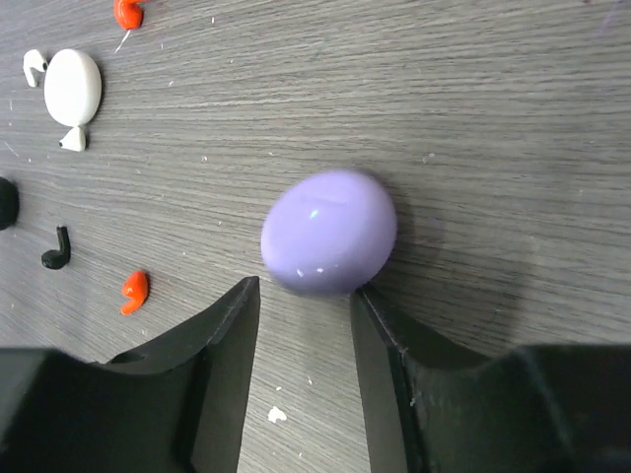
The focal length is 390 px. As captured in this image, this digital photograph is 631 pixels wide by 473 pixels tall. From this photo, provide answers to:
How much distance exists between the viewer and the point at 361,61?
0.149m

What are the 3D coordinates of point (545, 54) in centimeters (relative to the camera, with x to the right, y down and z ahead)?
(7.1, -5.6, 11.5)

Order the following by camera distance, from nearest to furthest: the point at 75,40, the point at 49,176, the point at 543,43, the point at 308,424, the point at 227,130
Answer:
the point at 543,43 < the point at 308,424 < the point at 227,130 < the point at 75,40 < the point at 49,176

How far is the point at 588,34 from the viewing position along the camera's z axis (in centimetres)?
10.9

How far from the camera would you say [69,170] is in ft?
0.939

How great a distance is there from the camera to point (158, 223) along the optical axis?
224 millimetres

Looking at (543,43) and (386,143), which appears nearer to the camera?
(543,43)

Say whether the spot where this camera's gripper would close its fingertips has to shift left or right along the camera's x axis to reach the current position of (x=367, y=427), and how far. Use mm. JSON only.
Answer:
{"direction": "right", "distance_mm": 20}

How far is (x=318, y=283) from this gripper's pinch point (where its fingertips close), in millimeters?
24

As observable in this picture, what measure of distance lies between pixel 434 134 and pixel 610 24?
0.054 metres

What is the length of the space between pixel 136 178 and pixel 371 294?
17.7cm

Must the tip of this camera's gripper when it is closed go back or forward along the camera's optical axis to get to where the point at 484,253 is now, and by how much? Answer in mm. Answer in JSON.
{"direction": "back", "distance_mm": 24}

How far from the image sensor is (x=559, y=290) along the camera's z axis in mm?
114

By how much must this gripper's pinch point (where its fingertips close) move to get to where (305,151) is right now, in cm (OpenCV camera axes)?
(0.0, -5.6, 1.6)

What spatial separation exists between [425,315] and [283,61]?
12.3 centimetres

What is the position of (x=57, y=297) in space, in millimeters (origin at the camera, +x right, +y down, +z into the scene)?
(-198, 44, 300)

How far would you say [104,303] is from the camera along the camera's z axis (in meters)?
0.261

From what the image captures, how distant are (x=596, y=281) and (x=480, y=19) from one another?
89 mm

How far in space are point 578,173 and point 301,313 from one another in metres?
0.111

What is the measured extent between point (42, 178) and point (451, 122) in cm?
32.2

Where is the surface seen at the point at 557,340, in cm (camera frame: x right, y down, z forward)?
(7.4, 3.0, 11.4)

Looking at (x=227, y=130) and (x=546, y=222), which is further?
(x=227, y=130)

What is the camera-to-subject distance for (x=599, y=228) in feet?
0.354

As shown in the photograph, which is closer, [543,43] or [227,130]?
[543,43]

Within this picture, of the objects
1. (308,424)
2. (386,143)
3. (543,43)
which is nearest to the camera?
(543,43)

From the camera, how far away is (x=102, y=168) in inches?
10.22

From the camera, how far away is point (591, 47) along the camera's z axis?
0.356ft
